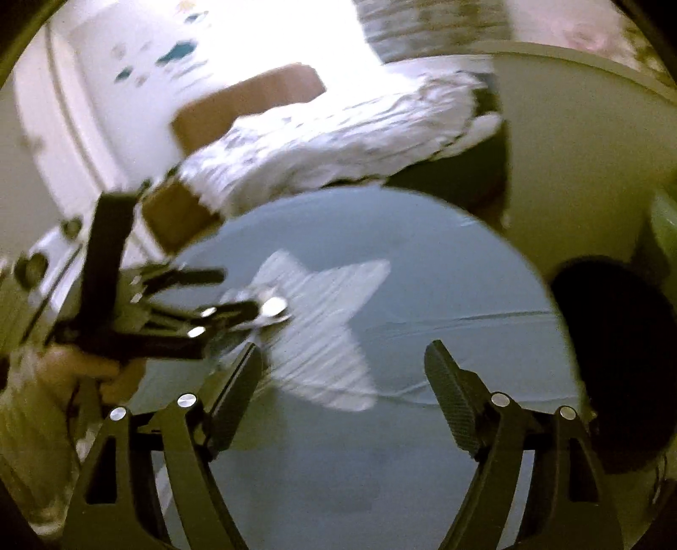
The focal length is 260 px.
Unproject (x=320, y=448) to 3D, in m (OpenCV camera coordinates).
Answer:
(-0.013, 0.111, 0.149)

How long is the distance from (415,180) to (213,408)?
757mm

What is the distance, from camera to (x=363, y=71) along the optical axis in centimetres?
178.1

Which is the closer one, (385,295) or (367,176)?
(385,295)

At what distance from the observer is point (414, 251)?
0.803 ft

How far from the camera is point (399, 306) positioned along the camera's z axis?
210mm

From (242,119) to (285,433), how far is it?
8.067 ft

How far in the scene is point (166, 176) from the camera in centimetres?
183.7

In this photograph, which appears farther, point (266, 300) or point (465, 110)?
point (465, 110)

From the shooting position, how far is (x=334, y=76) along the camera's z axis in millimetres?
2087

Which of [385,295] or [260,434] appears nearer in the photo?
[260,434]

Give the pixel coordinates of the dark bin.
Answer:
(622, 372)

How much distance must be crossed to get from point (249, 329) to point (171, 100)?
2576mm

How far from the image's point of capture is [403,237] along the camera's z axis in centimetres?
26.4

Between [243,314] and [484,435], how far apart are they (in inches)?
7.64

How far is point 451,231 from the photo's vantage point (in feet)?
0.806

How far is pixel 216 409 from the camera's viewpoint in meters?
0.070

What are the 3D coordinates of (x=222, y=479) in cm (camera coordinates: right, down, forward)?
(-8.9, 14.9, 14.1)
